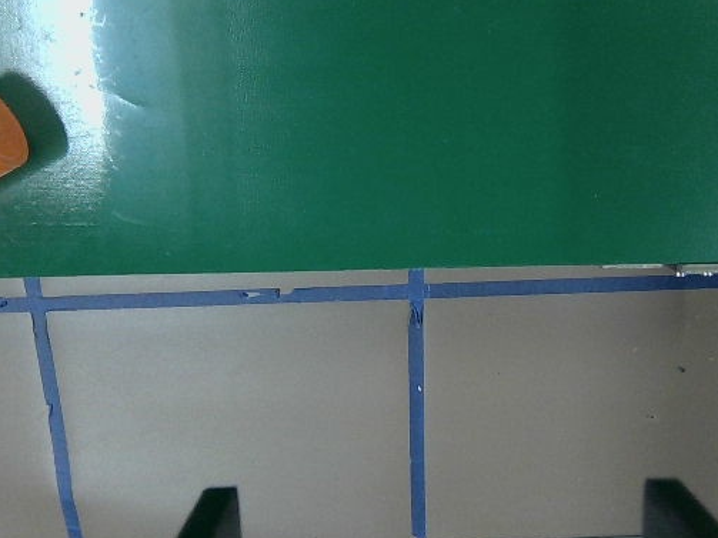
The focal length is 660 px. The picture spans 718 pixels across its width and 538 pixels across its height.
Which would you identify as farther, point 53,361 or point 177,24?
point 53,361

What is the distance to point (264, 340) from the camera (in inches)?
17.16

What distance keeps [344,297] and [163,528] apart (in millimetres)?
216

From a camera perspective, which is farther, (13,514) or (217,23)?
(13,514)

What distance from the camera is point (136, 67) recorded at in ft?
1.089

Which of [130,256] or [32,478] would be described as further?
[32,478]

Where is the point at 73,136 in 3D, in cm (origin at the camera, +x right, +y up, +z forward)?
(-14.5, 6.8, 34.3)

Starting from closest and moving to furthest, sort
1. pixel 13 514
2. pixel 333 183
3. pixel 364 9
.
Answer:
pixel 364 9 → pixel 333 183 → pixel 13 514

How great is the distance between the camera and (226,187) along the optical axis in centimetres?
34.5

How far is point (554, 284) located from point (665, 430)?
0.133 meters

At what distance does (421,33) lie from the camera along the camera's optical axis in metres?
0.321

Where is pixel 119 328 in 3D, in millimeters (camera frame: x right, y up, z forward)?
(-155, -39, 437)

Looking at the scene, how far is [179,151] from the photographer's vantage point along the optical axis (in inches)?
13.46

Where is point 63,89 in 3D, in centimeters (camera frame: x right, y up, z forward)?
(-14.7, 9.0, 33.7)

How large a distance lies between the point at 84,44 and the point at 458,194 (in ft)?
0.656

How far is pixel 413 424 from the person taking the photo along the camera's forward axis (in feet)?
1.472

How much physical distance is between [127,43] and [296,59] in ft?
0.271

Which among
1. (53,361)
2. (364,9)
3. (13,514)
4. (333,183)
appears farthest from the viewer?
(13,514)

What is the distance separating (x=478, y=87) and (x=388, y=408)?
0.731 feet

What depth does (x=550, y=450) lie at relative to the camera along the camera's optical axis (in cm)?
45.1

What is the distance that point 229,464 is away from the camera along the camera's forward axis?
1.517ft

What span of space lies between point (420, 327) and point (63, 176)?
0.225m

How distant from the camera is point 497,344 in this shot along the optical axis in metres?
0.431
